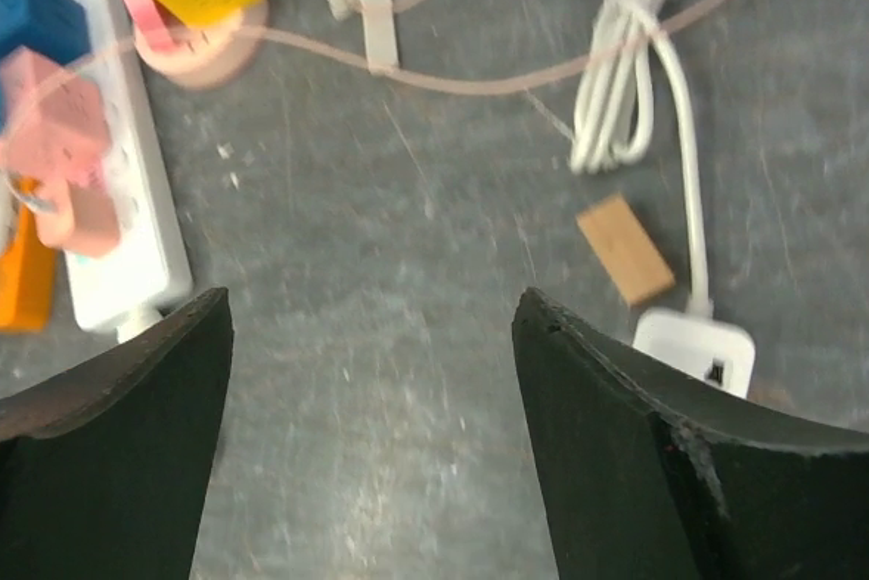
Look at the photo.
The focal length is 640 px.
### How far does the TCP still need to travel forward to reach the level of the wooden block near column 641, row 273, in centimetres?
9.3 centimetres

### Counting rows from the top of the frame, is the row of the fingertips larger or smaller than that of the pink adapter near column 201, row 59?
larger

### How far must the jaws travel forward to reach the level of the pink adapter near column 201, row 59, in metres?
0.289 metres

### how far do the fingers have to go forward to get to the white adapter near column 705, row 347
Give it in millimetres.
54 millimetres

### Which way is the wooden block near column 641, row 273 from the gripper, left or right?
right

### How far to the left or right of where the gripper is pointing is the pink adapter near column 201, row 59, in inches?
left by 4.8 inches

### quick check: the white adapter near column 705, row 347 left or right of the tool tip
right

